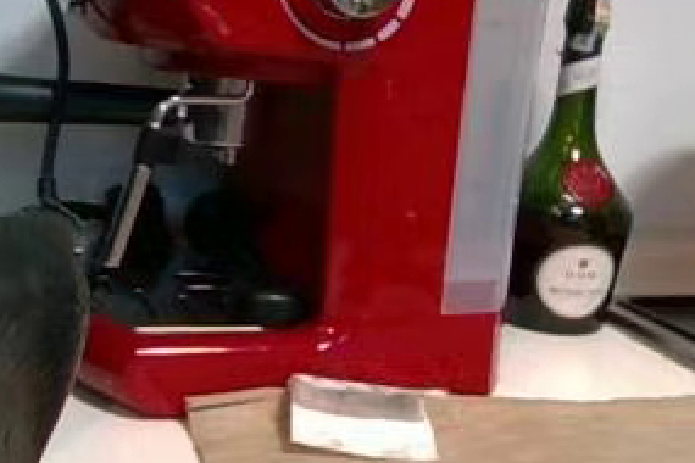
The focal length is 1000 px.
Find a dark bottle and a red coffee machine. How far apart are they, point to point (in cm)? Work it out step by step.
Dark bottle: at (576, 218), depth ≈ 68.3 cm
Red coffee machine: at (347, 23), depth ≈ 49.4 cm
Gap across the image ≈ 19.4 cm
Depth gap = 68.3 − 49.4 = 18.9 cm
Distance = √(gap across the image² + depth gap²) = √(19.4² + 18.9²) = 27.1 cm
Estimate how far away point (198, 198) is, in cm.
63.9
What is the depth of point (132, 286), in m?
0.548
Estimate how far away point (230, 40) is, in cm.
47.9
